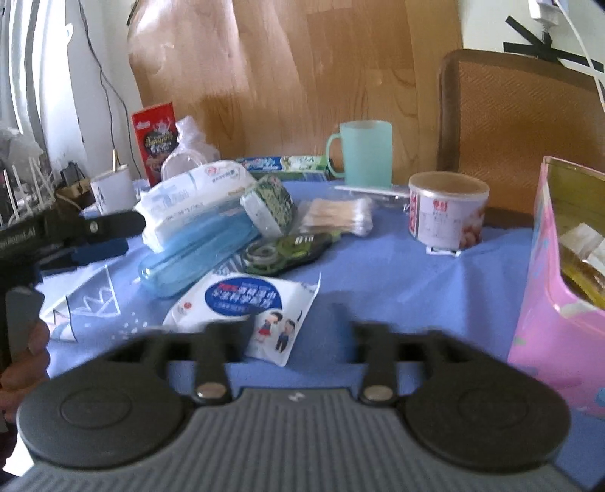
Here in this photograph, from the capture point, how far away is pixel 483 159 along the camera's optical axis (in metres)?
0.354

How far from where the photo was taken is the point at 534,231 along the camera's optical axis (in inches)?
8.60

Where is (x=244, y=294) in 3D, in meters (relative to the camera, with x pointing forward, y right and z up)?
(0.203, -0.037, -0.038)

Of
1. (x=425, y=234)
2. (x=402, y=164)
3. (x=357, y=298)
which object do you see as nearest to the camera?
(x=357, y=298)

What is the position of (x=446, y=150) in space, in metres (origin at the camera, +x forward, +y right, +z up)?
(0.386, 0.243, 0.146)

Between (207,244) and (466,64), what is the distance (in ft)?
1.452

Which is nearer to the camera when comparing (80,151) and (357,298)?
(357,298)

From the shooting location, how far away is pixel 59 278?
0.284m

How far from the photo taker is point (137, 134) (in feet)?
1.526

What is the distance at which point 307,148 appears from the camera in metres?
0.522

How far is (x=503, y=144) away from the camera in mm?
326

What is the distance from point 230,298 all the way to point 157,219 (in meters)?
0.139

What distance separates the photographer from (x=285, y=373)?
153mm

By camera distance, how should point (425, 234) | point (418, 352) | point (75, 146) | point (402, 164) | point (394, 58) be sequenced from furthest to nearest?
point (75, 146) → point (402, 164) → point (394, 58) → point (425, 234) → point (418, 352)

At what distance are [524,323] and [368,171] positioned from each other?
1.021 ft

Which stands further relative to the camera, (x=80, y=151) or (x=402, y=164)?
(x=80, y=151)

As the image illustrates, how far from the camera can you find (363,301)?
0.195 metres

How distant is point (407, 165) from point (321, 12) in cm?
31.3

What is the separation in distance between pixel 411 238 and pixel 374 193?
9.2 cm

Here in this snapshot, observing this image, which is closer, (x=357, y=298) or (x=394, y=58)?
(x=357, y=298)

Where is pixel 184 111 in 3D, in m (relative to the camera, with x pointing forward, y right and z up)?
(0.585, -0.261, 0.314)

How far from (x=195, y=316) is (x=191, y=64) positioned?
0.575m

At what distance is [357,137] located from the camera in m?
0.372
